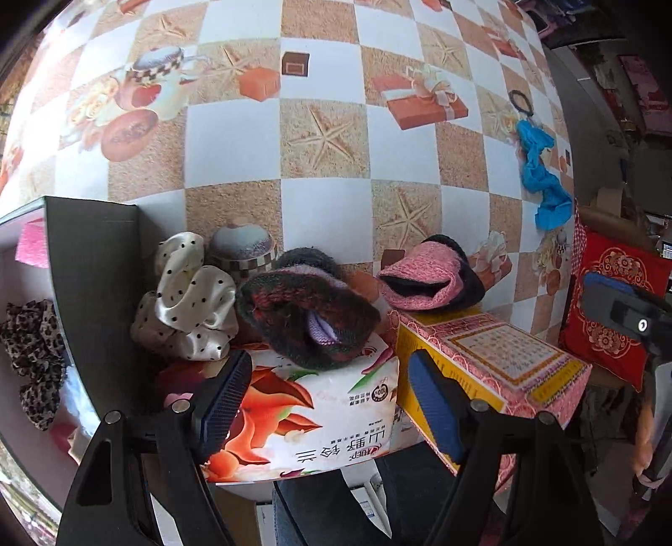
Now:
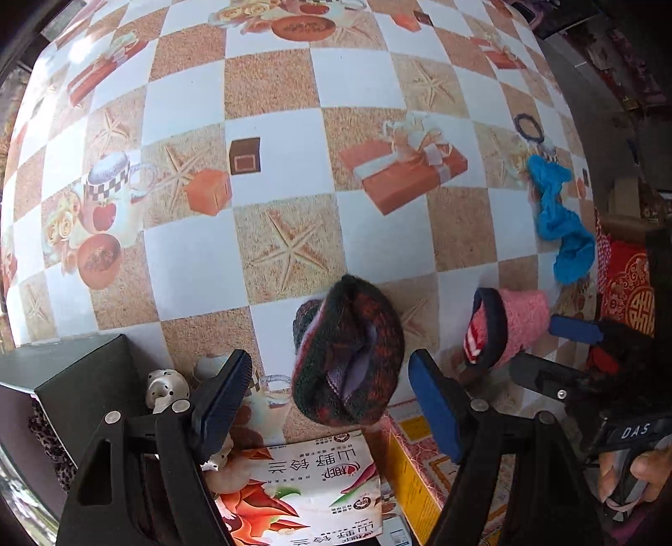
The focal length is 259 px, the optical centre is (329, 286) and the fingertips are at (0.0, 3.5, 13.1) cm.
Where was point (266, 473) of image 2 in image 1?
[275, 361]
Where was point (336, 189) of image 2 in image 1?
[367, 102]
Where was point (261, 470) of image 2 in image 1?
[269, 359]
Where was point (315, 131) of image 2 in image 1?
[353, 59]
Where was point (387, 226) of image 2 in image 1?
[404, 139]
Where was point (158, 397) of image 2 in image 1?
[170, 259]
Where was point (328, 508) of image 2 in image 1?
[346, 396]
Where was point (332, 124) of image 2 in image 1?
[368, 58]
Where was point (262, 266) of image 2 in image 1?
[298, 147]
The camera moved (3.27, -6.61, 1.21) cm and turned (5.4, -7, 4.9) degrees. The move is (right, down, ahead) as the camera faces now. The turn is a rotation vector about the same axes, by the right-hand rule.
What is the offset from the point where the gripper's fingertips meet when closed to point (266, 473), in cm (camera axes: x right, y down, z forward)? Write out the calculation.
In image 1: (275, 361)
Lens distortion: too large to triangulate
Depth by eye: about 13.9 cm
Right of the camera: about -4.3 cm
Down from the camera: about 12.7 cm
From the fingertips = (right, down, depth) - fingertips = (-4.3, 12.7, 13.9) - (0.0, 3.5, 13.1) = (-4.3, 9.2, 0.8) cm
Between the fingers? no
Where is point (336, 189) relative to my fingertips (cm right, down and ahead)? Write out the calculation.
In image 1: (367, 102)
Lens distortion: too large to triangulate
Depth by eye: about 15.5 cm
Right of the camera: about 0.4 cm
Down from the camera: about -6.1 cm
From the fingertips = (right, down, depth) - fingertips = (0.4, -6.1, 15.5) - (0.0, 3.5, 13.1) = (0.4, -9.6, 2.4) cm
Between the fingers? no
